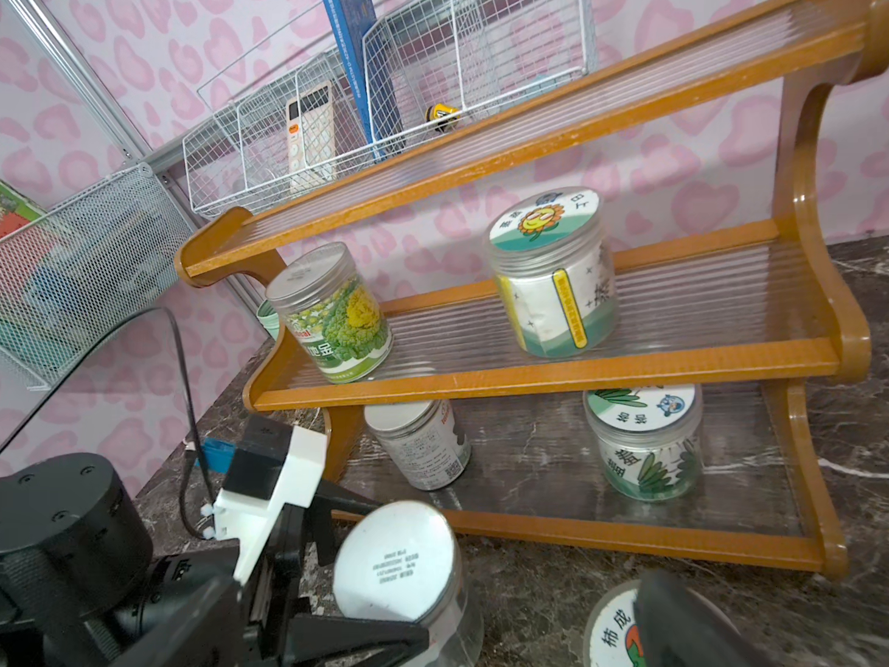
* **the fruit-lid jar at pixel (550, 257) distance (gripper tips):** 21.3 cm
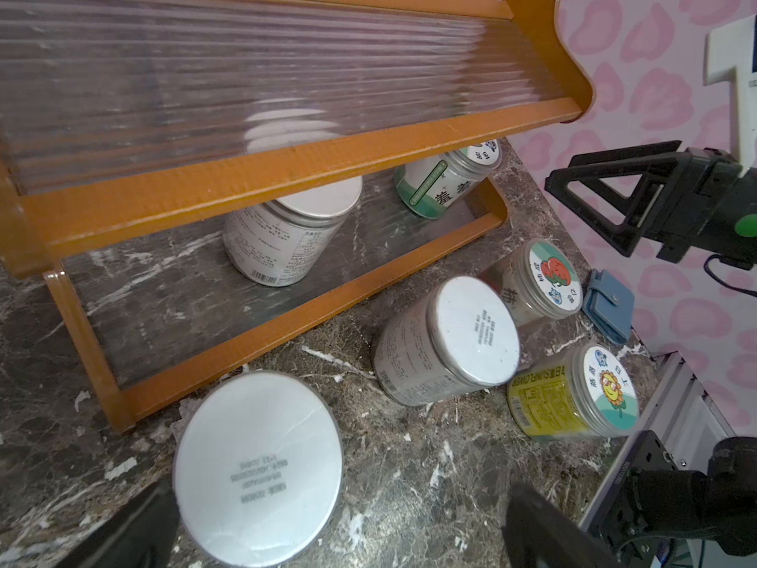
* **the white-lidded jar at pixel (446, 350) distance (gripper tips):** 17.4 cm
